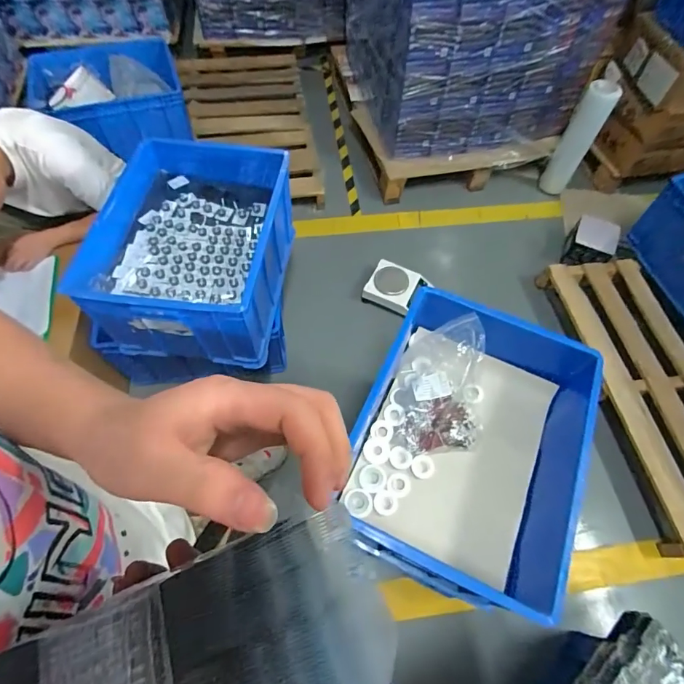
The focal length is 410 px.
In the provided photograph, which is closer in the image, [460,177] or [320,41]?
[460,177]

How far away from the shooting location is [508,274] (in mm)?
1978

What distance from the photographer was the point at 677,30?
165.1 centimetres

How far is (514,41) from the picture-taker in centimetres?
156.7

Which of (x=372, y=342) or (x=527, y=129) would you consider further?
(x=527, y=129)

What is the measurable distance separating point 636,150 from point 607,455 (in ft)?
4.620

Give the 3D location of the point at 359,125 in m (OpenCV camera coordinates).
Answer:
(0.092, -1.122, 2.115)

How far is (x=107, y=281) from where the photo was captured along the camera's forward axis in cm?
100.6

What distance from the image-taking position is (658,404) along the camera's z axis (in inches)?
54.45

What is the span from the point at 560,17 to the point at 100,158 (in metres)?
1.740

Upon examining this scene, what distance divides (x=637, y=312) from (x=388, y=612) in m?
1.393

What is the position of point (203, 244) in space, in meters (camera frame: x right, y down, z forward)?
(-0.372, -0.261, 1.095)

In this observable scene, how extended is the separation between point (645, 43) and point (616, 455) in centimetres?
174.5

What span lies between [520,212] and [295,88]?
1341 millimetres

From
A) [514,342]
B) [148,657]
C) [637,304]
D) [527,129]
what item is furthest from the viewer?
[527,129]

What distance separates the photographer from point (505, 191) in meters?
1.983

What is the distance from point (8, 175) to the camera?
43.95 inches

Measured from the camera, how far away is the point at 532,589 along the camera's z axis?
68.2 centimetres

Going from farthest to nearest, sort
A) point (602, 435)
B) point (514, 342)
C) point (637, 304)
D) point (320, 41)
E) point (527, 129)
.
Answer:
point (320, 41) → point (527, 129) → point (637, 304) → point (602, 435) → point (514, 342)

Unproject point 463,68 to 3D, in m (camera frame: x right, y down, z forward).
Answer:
(0.481, -1.078, 1.610)

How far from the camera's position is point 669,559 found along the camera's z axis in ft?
3.864

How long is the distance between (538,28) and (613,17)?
16.06 inches

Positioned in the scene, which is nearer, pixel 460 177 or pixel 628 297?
pixel 628 297
